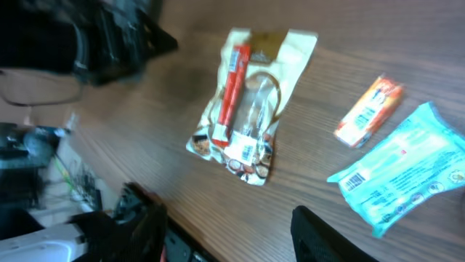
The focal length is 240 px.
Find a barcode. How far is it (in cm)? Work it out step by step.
Pixel: (356, 180)
Edges: (345, 189), (361, 176)
Size in pixels = sqrt((361 - 345)**2 + (189 - 176)**2) = 21 px
Real size ~ 2.3 cm
Distance from the camera = focal length * real size / size in pixels = 240 * 2.3 / 21 = 26.3 cm
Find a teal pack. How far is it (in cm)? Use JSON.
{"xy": [412, 167], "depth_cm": 23.4}
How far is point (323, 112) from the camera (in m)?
0.31
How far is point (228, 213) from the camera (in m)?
0.39
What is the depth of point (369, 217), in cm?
25.7
